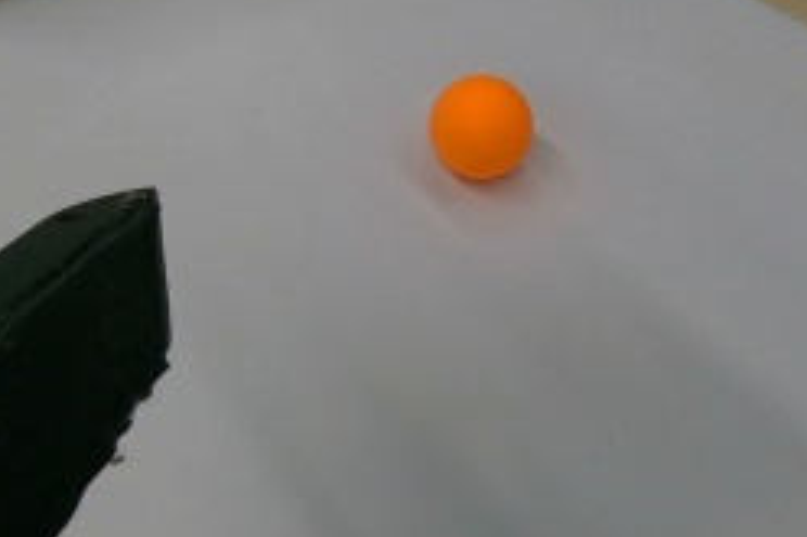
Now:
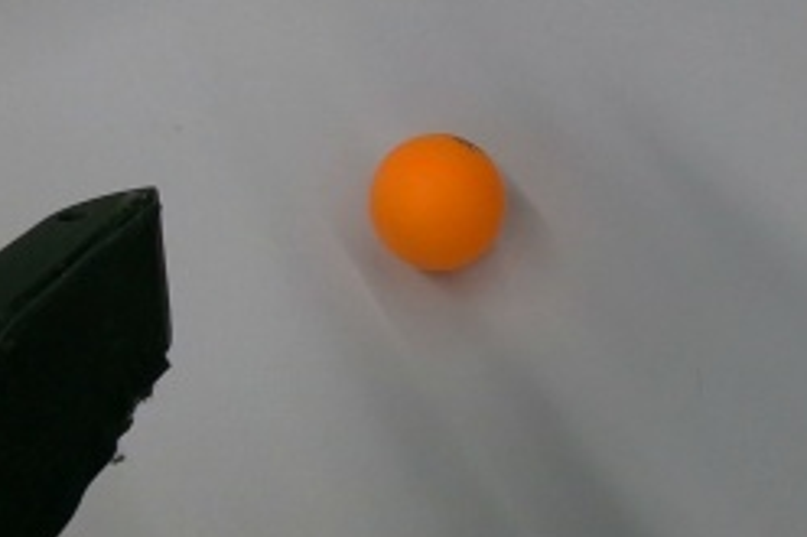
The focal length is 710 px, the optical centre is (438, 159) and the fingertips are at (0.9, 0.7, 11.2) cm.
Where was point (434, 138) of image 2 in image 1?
[476, 77]
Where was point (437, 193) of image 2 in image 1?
[484, 112]
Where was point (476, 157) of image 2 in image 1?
[510, 86]
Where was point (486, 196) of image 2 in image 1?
[520, 118]
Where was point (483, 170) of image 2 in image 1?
[517, 99]
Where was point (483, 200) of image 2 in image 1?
[518, 120]
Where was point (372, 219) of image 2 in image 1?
[431, 139]
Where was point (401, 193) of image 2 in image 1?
[457, 112]
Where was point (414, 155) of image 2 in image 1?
[463, 87]
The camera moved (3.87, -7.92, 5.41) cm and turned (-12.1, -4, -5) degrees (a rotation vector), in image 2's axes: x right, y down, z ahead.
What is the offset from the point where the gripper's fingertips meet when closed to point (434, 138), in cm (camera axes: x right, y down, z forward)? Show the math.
In image 1: (476, 77)
Lens distortion: small
With the camera's turn undone = (476, 77) rotated by (12.1, 4, 5) degrees = (543, -76)
Shift in y = -76 - 138 = -214 px
Pixels from centre = -76 - 159 = -235 px
Depth = (focal length · move down - pixels from centre · move ahead) / shift = (710 · (-7.92) - (-235) · 5.41) / (-214) = (-5623.2 - (-1271.35)) / (-214) = -4351.85 / (-214) = 20.3 cm
Right of the camera = (x - centre x) · depth / focal length = (434 - 438) · 20.3 / 710 = -0.1 cm
Down from the camera = (y - centre y) · depth / focal length = (138 - 159) · 20.3 / 710 = -0.6 cm
Offset = (right, down, depth) - fingertips = (-0.1, -0.6, 20.3) - (0.9, 0.7, 11.2) = (-1.0, -1.3, 9.1) cm
If I closed now, would that point be between the fingertips? no
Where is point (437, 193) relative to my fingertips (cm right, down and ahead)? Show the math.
In image 1: (484, 112)
Lens distortion: small
With the camera's turn undone = (484, 112) rotated by (12.1, 4, 5) degrees = (548, -37)
Shift in y = -37 - 193 = -230 px
Pixels from centre = -37 - 159 = -196 px
Depth = (focal length · move down - pixels from centre · move ahead) / shift = (710 · (-7.92) - (-196) · 5.41) / (-230) = (-5623.2 - (-1060.36)) / (-230) = -4562.84 / (-230) = 19.8 cm
Right of the camera = (x - centre x) · depth / focal length = (437 - 438) · 19.8 / 710 = 0.0 cm
Down from the camera = (y - centre y) · depth / focal length = (193 - 159) · 19.8 / 710 = 0.9 cm
Offset = (right, down, depth) - fingertips = (0.0, 0.9, 19.8) - (0.9, 0.7, 11.2) = (-0.9, 0.2, 8.6) cm
If I closed now, would that point be between the fingertips? no
